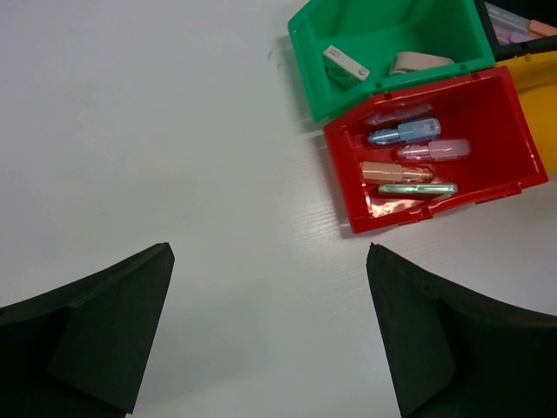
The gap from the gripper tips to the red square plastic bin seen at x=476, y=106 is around 33.0 cm.
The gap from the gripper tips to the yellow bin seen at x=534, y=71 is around 38.4 cm.
